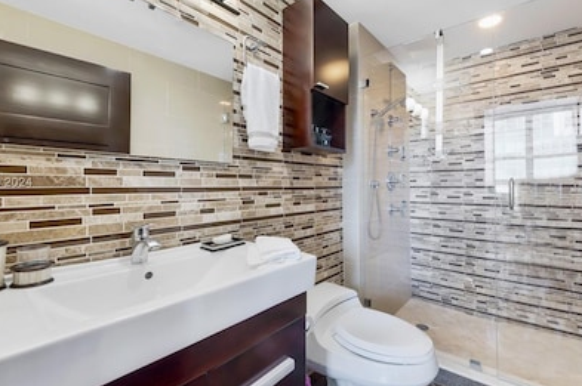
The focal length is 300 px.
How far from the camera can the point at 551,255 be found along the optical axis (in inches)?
78.1

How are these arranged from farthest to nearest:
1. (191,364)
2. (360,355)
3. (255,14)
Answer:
1. (255,14)
2. (360,355)
3. (191,364)

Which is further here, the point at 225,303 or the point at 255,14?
the point at 255,14

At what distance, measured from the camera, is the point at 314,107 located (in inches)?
65.0

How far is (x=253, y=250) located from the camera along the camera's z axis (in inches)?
40.8

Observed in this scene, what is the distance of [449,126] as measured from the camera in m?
2.33

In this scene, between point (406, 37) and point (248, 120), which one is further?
point (406, 37)

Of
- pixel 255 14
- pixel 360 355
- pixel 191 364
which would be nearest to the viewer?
pixel 191 364

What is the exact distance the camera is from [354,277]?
80.2 inches

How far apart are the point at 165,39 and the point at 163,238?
2.43 feet

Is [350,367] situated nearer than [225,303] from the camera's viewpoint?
No

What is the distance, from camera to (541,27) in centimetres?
187

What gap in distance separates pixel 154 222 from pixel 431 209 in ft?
7.20

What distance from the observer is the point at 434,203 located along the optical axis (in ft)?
8.20

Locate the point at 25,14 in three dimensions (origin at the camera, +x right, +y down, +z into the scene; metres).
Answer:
(-0.72, -0.50, 0.90)

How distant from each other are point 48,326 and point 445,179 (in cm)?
253

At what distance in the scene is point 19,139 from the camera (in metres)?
0.88

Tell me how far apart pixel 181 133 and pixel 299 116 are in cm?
64

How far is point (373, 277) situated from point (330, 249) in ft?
1.47

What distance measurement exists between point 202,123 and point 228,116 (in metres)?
0.14

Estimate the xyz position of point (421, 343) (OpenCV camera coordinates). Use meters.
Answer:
(0.56, 0.63, 1.26)

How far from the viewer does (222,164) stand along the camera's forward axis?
4.41 feet

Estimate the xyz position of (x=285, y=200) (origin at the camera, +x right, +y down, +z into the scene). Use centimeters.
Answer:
(-2, 3, 165)
